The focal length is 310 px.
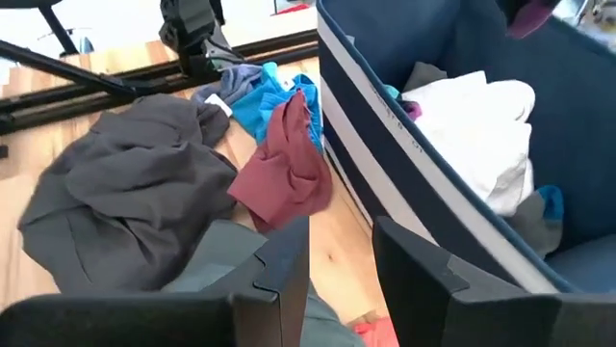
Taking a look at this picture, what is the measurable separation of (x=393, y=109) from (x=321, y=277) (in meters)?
0.265

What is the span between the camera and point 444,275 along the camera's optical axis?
6.4 cm

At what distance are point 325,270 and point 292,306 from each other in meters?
0.392

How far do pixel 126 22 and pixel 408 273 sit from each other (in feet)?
7.490

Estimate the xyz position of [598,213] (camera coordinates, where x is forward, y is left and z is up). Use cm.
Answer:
(38.6, -35.7, -4.9)

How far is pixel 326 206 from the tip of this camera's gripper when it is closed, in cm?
39.4

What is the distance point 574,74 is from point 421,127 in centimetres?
20.9

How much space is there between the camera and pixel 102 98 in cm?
57.4

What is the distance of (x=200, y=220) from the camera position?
428 millimetres

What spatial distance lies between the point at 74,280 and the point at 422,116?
0.445m

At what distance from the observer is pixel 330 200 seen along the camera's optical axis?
1.670 feet

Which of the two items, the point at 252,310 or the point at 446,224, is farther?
the point at 446,224

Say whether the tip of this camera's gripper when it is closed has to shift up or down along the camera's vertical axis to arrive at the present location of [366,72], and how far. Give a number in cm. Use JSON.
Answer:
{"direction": "up", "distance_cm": 11.8}

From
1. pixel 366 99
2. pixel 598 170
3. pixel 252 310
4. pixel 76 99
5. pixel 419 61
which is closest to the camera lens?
pixel 252 310

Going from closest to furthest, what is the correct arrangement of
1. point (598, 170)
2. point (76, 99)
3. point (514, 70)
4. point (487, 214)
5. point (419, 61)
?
1. point (487, 214)
2. point (598, 170)
3. point (514, 70)
4. point (419, 61)
5. point (76, 99)

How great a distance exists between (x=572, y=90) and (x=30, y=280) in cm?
74.7

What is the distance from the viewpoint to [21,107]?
1.811ft

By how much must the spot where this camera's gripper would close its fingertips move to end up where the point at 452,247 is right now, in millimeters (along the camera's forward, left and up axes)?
(181, -120, -50)

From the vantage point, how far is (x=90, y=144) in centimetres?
44.8

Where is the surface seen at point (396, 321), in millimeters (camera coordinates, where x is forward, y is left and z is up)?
(85, -23, -40)

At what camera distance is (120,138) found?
444 mm

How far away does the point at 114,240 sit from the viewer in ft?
1.199

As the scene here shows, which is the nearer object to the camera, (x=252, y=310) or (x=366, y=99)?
(x=252, y=310)

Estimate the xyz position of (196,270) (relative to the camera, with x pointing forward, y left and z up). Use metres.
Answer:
(0.365, 0.138, -0.113)

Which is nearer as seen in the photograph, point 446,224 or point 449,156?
point 446,224

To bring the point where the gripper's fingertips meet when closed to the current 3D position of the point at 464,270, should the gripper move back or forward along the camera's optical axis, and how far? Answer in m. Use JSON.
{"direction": "back", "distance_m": 0.043}

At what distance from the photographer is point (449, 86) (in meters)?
0.431
